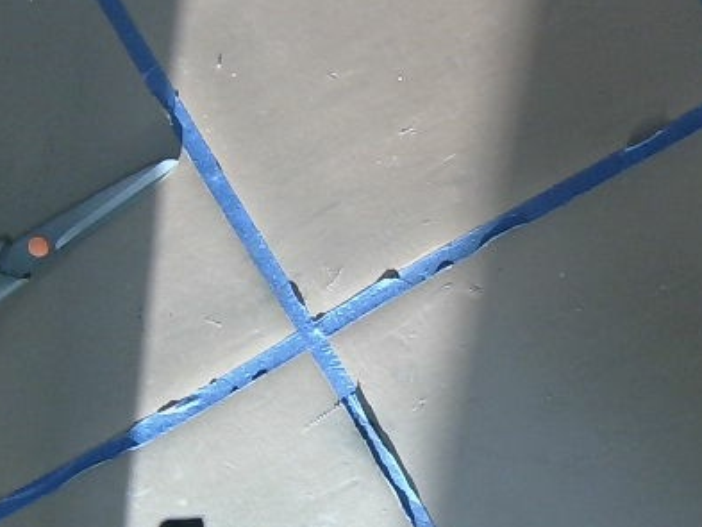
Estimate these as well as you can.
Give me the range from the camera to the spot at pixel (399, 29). 39.5cm
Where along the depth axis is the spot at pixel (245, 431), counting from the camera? 42.8cm
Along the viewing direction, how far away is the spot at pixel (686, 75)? 38.3cm
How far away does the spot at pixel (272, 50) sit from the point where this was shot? 40.2cm
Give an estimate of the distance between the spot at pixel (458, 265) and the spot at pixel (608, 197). 7.8cm
